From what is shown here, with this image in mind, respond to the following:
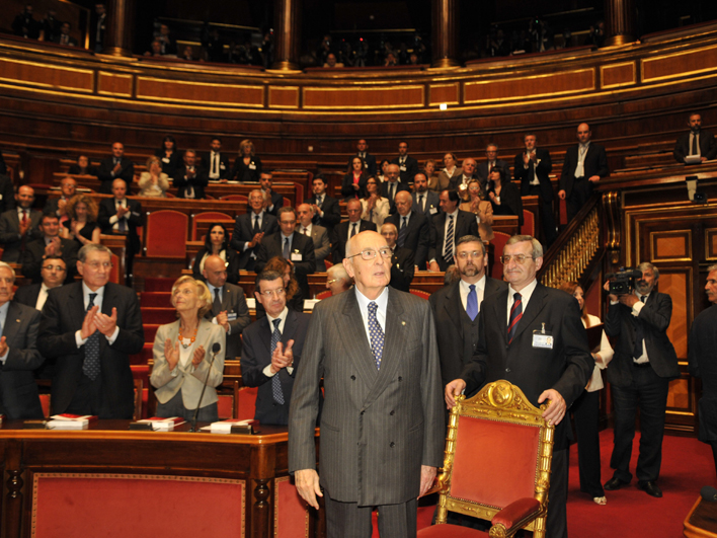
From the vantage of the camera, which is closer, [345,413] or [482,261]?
[345,413]

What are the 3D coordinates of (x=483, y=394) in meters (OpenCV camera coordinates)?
(0.49, 0.49, 2.50)

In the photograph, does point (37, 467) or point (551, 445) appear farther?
point (37, 467)

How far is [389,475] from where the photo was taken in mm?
2004

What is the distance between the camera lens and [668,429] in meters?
5.85

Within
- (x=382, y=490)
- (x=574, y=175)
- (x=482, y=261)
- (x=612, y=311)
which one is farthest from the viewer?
(x=574, y=175)

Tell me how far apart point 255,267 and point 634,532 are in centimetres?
385

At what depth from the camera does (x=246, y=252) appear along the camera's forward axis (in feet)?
21.0

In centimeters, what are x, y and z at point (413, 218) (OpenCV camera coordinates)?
(56, -51, 641)

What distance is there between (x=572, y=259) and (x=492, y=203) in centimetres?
149

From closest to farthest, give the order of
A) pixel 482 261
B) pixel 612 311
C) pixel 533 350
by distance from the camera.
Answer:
pixel 533 350 → pixel 482 261 → pixel 612 311

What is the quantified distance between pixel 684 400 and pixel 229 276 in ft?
14.3

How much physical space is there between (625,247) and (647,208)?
0.43 meters

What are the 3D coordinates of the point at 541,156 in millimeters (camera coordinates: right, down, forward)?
(2258, -1388, 7835)

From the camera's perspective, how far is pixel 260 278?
327 centimetres

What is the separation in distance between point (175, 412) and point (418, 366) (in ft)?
5.24

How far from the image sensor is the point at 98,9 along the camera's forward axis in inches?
479

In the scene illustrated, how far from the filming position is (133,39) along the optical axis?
11427 millimetres

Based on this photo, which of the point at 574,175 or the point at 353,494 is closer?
the point at 353,494

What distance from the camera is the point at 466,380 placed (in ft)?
8.97

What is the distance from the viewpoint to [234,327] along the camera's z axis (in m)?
4.57

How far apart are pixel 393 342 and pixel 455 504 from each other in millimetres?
770

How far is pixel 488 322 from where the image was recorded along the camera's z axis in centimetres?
285
